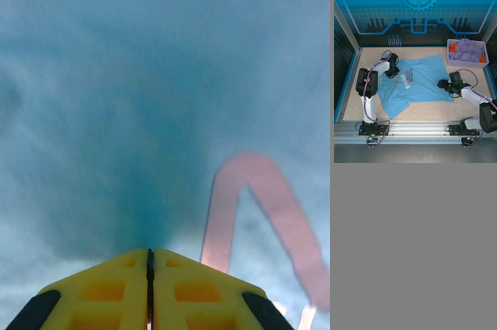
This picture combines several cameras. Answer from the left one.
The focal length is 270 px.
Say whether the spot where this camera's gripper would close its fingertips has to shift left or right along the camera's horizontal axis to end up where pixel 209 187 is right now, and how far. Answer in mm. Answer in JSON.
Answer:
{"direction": "right", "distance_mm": 21}

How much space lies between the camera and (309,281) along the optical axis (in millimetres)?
121

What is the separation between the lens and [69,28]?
0.256ft

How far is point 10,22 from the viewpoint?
75 millimetres

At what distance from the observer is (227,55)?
89 millimetres

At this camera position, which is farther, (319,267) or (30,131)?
(319,267)

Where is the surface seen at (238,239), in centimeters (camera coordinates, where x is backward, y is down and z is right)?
(-10.9, 3.0, 2.9)

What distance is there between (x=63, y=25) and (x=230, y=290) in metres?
0.09

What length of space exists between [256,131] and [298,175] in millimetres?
26

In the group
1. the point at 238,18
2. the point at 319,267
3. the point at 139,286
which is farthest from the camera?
the point at 319,267

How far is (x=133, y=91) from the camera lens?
8.6 centimetres

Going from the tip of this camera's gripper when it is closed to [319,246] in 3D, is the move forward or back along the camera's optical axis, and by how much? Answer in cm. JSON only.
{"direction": "forward", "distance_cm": 2.4}

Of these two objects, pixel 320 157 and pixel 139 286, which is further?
pixel 320 157

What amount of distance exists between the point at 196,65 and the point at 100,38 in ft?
0.10

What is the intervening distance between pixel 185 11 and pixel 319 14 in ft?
0.15

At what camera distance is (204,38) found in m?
0.09

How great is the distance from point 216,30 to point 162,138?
0.04 metres

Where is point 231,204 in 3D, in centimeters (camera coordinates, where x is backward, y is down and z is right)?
(-10.4, 1.5, 2.5)

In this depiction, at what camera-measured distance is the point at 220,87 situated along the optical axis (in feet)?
0.30

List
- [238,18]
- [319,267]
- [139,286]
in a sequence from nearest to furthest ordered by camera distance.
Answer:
[139,286], [238,18], [319,267]

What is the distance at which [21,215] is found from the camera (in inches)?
3.51

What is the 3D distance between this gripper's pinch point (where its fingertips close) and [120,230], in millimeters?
16

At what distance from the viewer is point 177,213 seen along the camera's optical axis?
3.95 inches

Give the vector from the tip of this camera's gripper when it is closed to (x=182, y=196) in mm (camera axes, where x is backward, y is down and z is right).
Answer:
(-6, -22, 11)

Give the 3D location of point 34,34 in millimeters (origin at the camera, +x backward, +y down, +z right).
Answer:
(-77, -39, -39)

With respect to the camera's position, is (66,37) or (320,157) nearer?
(66,37)

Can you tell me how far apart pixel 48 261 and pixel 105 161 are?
43 mm
